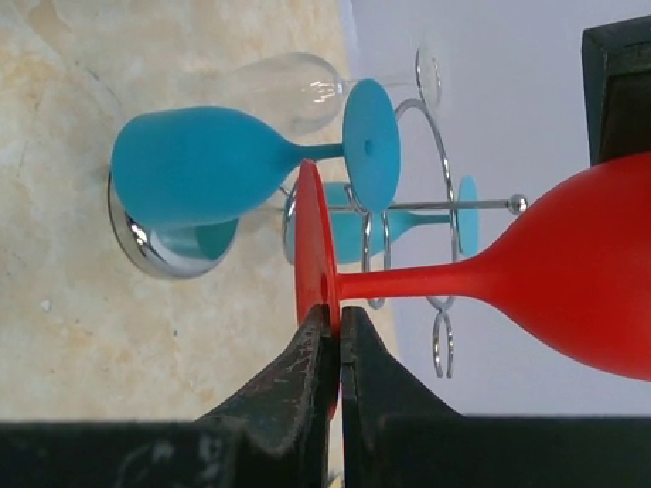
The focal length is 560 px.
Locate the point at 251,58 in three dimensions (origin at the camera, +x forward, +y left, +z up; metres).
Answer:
(0.597, 0.080, 0.201)

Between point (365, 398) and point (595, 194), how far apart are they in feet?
0.40

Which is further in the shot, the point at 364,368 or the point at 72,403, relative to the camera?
the point at 72,403

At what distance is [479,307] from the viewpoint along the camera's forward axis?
34.80 inches

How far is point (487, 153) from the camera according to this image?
0.78m

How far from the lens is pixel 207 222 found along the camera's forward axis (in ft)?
1.20

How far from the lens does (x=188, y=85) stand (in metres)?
0.52

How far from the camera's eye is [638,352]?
157 mm

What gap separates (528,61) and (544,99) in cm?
5.4

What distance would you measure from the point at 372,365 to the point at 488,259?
0.292 feet

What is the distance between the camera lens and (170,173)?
0.34 metres

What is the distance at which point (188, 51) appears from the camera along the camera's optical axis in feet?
1.70

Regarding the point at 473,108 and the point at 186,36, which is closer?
the point at 186,36

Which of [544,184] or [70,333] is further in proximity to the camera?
[544,184]

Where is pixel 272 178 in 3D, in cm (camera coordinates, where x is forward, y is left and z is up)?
(34.0, 3.2, 4.0)

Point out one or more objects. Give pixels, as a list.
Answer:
- red glass [634, 263]

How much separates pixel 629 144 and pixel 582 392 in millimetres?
766

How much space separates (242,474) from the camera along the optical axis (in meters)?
0.03
